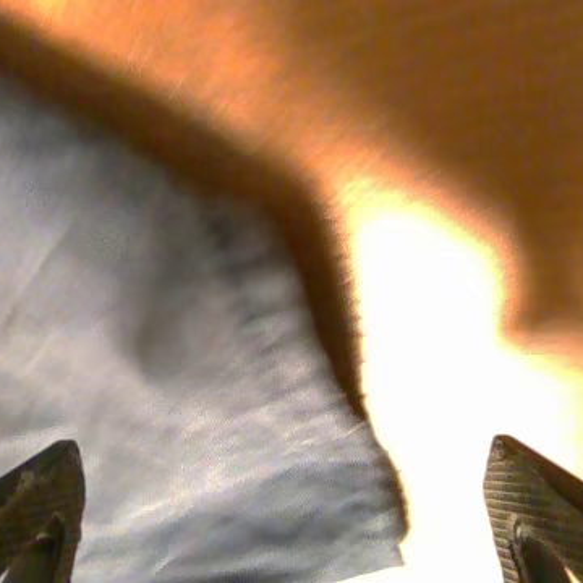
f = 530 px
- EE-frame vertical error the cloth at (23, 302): 0.8 centimeters up
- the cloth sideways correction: 7.1 centimeters left
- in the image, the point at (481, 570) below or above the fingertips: below
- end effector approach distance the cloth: 5.8 centimeters
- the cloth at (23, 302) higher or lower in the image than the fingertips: higher
